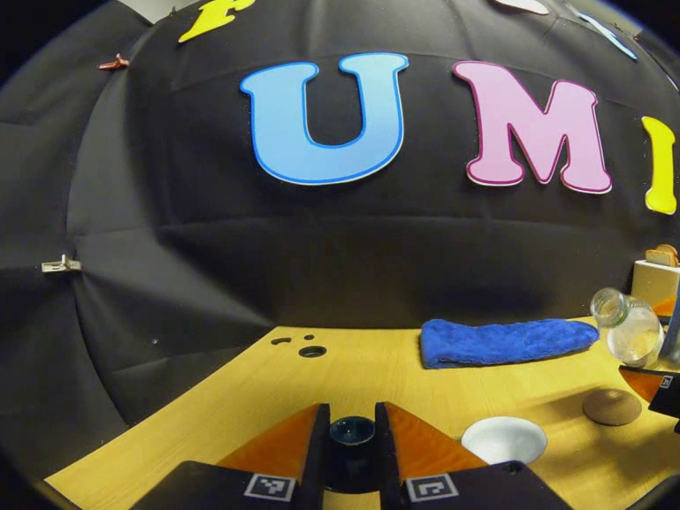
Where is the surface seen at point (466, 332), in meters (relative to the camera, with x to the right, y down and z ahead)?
(0.250, 0.171, 0.492)

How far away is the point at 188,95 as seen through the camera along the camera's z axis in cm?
48.3

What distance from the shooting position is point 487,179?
432 mm

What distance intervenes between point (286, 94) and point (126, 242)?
1.706 feet

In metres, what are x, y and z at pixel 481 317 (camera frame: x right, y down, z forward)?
(0.298, 0.146, 0.522)

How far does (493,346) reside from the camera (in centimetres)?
42.0

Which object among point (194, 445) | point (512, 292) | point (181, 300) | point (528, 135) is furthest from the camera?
point (181, 300)

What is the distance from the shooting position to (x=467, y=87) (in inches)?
15.61

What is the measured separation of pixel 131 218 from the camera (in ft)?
1.768

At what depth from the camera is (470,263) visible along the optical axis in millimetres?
490

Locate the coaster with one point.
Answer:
(611, 407)

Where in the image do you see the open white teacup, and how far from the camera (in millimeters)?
(504, 439), 173 millimeters

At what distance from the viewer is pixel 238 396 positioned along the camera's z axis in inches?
13.43

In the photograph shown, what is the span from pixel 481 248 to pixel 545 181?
0.199 metres

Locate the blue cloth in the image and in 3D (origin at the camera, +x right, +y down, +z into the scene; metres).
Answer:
[505,340], at (0.310, 0.178, 0.437)

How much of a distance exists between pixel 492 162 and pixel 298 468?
52.8 centimetres

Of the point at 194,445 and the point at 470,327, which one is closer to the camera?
the point at 194,445

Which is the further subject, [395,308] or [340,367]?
[395,308]

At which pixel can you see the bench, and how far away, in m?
(381, 368), 0.435 m

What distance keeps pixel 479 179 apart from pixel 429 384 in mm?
395

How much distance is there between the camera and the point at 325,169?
47.3 cm

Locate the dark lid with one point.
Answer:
[351,432]
